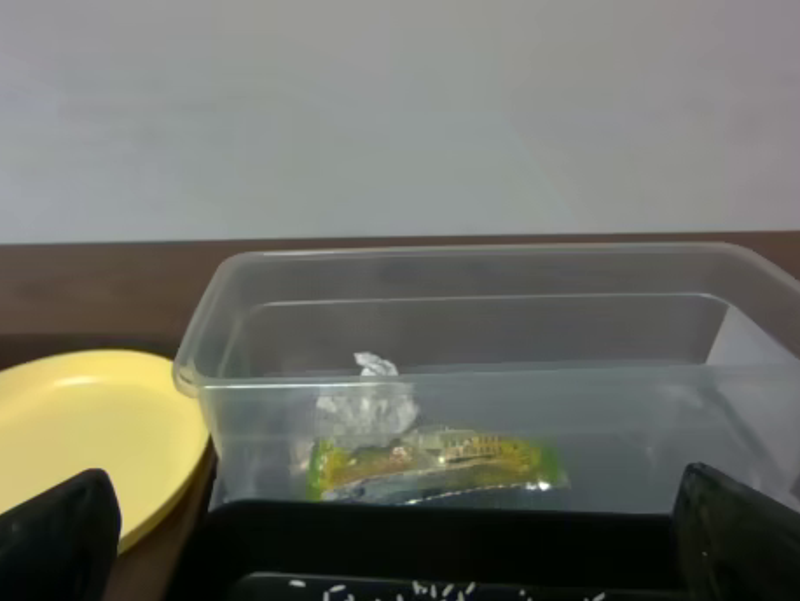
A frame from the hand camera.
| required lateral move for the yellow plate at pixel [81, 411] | Left. |
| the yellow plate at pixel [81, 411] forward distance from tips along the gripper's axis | 0.235 metres. |
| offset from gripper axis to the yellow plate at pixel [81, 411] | 0.200 metres to the left, 0.141 metres down. |
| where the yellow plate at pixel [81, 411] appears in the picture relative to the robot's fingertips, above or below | Above. |
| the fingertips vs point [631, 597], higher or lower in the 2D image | Higher. |
